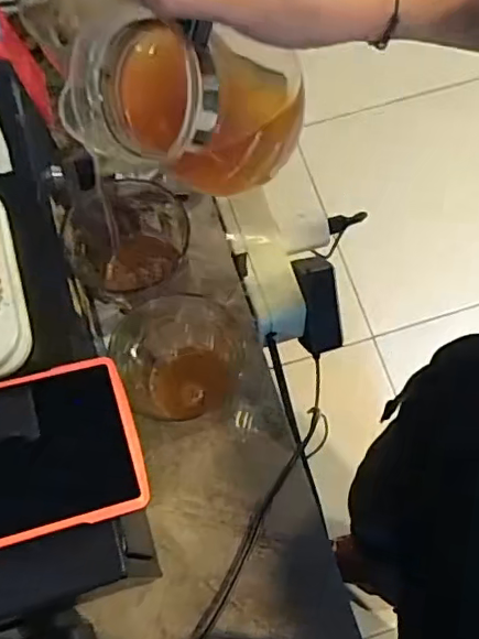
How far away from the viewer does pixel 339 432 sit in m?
1.320

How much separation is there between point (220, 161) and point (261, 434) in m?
0.178

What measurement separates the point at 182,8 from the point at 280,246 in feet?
0.740

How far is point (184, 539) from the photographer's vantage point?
39.3 cm

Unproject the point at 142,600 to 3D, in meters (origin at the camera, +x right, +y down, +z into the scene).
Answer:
(-0.060, 0.181, 0.382)

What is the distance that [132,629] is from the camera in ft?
1.240

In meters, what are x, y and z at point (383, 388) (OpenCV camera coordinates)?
(0.325, 0.160, 1.326)

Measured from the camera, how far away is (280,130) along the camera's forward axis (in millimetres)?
369

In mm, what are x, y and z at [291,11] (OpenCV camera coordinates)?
(26, -139, 300)

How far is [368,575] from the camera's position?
1.096m

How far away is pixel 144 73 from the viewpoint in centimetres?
38.2

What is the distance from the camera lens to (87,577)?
36.3cm

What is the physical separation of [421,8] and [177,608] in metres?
0.362

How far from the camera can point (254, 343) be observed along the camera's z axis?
446 mm

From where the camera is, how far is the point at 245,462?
41.2cm
